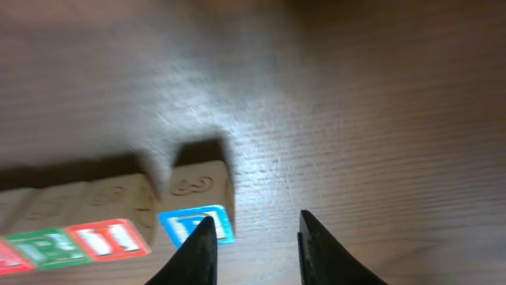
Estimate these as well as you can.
Which side edge, left or right, would the red block at 109,240 leave the frame through if it took the longest horizontal path out?
Answer: right
For an observer opposite the camera and looking at it, does the cube at 199,191 appear to the right of the red block at 109,240?
Answer: no
